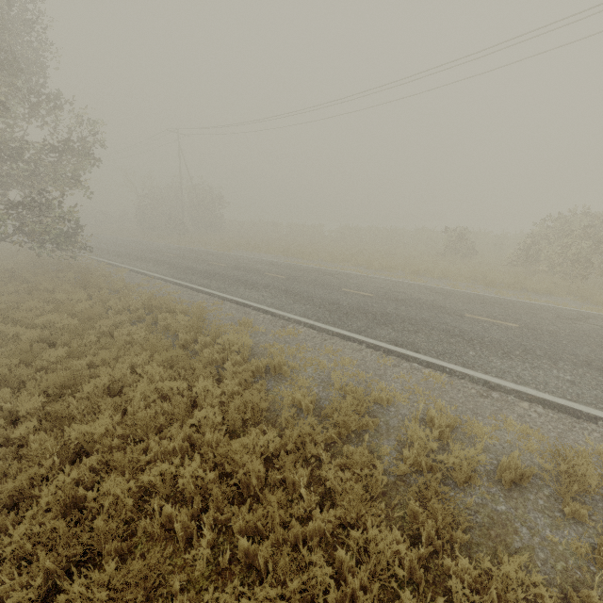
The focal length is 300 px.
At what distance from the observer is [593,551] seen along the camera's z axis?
142 inches

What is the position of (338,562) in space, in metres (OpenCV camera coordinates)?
(0.43, 3.05, 3.52)

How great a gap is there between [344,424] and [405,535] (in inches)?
74.0

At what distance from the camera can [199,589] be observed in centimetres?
343

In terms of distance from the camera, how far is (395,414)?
5.95m

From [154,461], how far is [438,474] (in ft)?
14.4

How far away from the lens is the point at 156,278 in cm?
1641

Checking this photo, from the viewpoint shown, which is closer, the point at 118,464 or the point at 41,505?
the point at 41,505

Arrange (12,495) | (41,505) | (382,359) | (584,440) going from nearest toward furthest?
(41,505) → (12,495) → (584,440) → (382,359)

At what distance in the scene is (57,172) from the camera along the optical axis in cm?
1432

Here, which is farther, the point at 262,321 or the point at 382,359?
the point at 262,321

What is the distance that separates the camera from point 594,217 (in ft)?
53.1

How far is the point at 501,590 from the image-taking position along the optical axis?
3383 mm

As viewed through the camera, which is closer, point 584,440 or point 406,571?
point 406,571

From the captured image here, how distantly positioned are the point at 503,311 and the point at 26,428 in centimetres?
1328

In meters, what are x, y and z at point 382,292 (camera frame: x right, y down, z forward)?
(3.48, -0.38, 12.88)

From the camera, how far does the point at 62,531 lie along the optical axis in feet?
12.0

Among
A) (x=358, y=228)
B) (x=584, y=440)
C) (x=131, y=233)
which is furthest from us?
(x=131, y=233)

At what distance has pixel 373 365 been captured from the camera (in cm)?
773

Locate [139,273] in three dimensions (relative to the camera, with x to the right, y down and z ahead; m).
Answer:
(-9.42, -1.62, 17.58)

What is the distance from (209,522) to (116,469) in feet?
6.06
